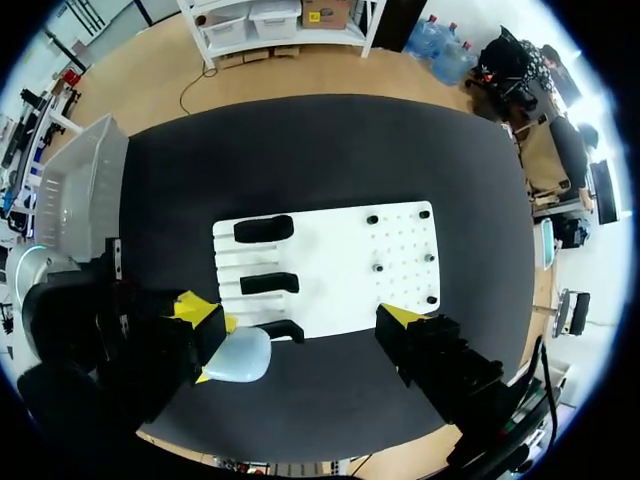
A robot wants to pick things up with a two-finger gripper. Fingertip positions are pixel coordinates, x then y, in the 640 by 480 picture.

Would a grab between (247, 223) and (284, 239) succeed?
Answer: No

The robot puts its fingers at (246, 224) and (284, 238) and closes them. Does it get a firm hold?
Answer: No

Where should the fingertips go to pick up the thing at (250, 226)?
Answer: [[263, 211], [267, 252]]

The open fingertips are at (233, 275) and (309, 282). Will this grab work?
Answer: Yes

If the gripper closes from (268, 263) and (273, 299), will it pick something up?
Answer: Yes

